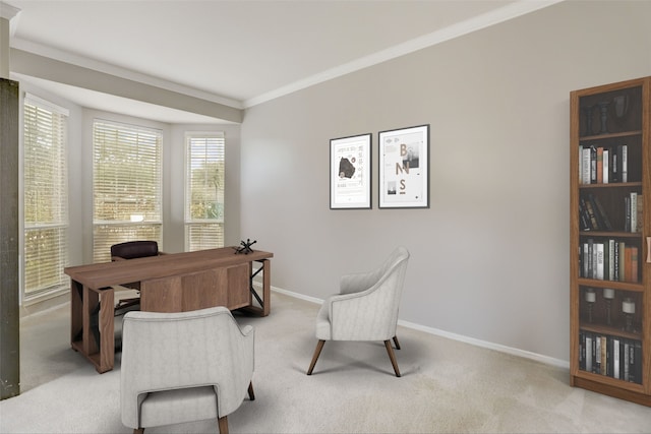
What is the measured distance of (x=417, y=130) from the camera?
329cm

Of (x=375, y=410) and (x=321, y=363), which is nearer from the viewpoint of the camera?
(x=375, y=410)

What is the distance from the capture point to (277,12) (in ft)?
9.18

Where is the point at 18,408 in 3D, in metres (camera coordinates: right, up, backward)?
(-1.86, -1.16, -2.03)

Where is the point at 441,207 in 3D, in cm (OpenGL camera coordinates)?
(110, 9, -316)

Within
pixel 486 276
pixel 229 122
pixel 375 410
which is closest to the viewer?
pixel 375 410

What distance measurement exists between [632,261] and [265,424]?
240cm

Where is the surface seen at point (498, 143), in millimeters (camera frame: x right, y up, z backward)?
(1464, 618, -2820)

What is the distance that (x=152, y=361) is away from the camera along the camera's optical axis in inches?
59.3

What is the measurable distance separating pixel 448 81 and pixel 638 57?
1.30 meters

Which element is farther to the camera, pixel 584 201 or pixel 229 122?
pixel 229 122

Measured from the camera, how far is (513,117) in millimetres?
2744

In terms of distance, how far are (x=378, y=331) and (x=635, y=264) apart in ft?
5.41

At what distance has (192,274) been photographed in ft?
9.98

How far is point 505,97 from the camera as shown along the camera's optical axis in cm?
278

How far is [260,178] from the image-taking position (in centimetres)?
507

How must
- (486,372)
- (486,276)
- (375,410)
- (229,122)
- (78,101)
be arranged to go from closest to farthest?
(375,410) < (486,372) < (486,276) < (78,101) < (229,122)

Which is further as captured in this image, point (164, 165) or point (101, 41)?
point (164, 165)

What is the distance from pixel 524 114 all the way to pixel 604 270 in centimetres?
130

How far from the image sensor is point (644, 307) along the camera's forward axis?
2.01 meters

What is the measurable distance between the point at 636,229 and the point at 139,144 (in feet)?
19.2

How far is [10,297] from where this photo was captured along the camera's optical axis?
2.15m

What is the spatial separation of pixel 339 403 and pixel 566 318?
1839mm
